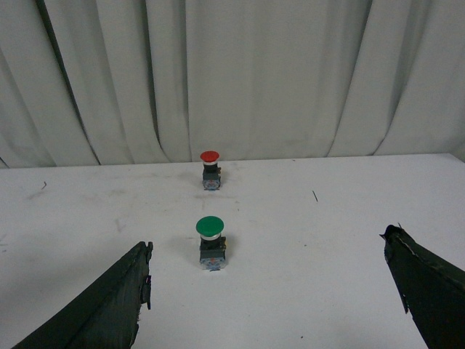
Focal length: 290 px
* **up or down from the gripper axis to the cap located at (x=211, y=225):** Down
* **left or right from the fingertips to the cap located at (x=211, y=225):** Left
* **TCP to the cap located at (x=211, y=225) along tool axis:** 24.0 centimeters
